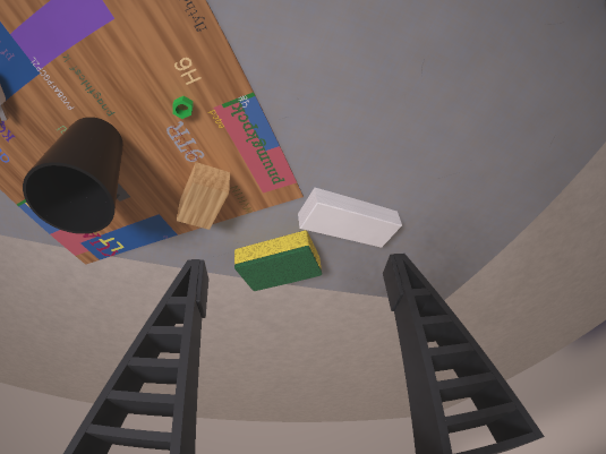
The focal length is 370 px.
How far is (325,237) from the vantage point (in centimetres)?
44.7

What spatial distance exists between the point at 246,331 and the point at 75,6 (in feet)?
6.914

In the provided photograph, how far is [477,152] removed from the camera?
0.364m

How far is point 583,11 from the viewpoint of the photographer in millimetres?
237

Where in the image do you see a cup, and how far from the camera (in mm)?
(71, 188), 293 mm

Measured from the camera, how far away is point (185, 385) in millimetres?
84

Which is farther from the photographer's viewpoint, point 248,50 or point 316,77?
point 316,77

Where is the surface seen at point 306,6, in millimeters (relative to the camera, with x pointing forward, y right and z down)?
(241, 6, -162)

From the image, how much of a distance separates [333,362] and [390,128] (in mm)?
2639

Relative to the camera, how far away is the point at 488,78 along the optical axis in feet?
0.972

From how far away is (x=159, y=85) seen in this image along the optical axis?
272mm

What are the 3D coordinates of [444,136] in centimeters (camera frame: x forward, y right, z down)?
(34.5, 14.2, -9.0)

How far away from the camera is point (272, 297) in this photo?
73.30 inches

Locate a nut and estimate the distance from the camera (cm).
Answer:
(179, 111), 29.0 cm

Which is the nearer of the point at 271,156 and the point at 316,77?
the point at 316,77

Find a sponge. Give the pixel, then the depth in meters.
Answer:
(278, 262), 0.427 meters

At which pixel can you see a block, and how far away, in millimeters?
[203,196], 333 millimeters

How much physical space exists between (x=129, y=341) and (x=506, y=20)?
2.522 meters

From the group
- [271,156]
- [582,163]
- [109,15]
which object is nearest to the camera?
[109,15]

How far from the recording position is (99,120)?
28.2 cm

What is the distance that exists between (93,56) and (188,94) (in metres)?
0.087
